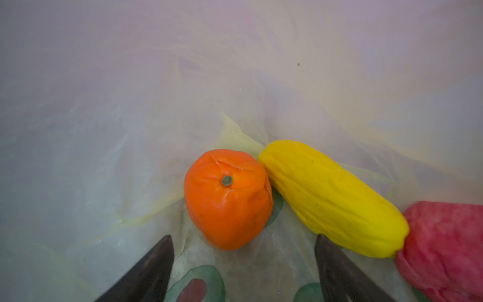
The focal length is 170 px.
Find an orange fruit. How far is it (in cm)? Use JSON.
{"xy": [227, 199], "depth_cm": 12.1}
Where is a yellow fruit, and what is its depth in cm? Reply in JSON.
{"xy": [332, 199], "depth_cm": 12.5}
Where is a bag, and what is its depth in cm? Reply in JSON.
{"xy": [105, 131], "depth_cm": 25.3}
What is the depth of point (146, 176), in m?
0.201
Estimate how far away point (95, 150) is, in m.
0.231
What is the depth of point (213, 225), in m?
0.122
